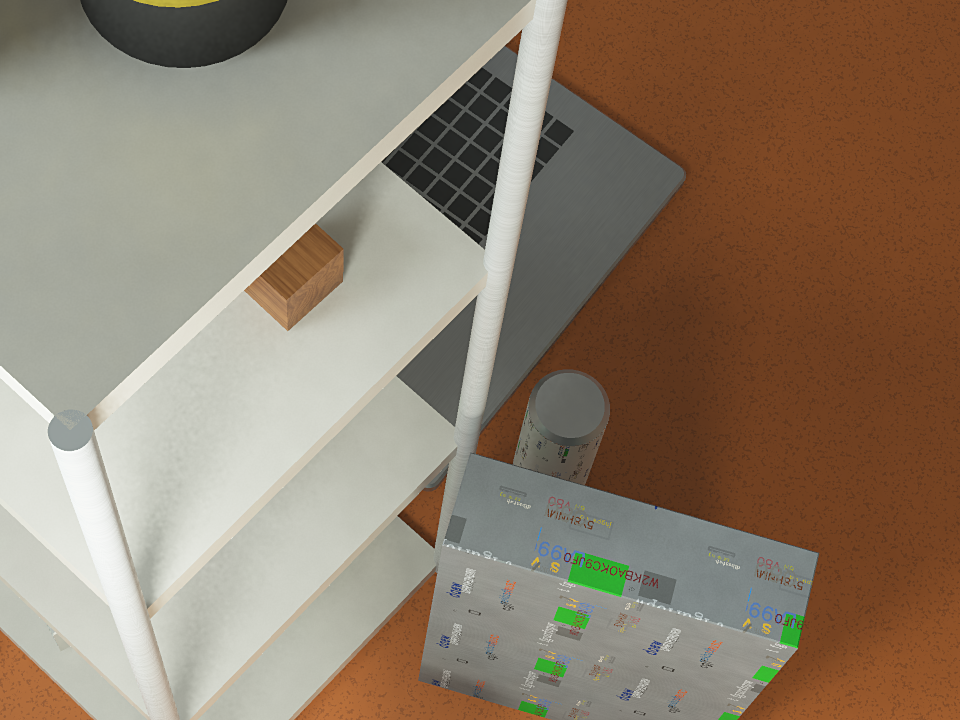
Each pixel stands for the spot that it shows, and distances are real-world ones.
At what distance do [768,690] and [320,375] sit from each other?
58.4cm

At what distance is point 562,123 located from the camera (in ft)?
5.090

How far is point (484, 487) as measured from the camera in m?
1.123

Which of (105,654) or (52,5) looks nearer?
(52,5)

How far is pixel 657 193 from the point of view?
5.039ft

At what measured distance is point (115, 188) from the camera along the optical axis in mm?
705

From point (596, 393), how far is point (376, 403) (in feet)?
0.649

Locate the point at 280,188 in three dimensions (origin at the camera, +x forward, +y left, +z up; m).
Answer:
(0.709, 0.068, 0.059)

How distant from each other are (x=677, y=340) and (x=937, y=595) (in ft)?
0.844

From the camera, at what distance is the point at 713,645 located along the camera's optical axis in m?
1.139

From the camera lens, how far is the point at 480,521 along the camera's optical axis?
3.660ft

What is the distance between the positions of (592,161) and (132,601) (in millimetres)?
776

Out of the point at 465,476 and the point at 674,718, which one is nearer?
the point at 465,476

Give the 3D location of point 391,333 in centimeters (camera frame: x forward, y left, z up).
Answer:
(95.3, 4.1, 1.2)

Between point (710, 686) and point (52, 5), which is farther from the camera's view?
point (710, 686)

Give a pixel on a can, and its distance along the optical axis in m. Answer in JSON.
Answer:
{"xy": [563, 425], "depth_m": 1.331}

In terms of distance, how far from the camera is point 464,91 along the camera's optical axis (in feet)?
5.104

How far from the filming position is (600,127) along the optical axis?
1553 mm
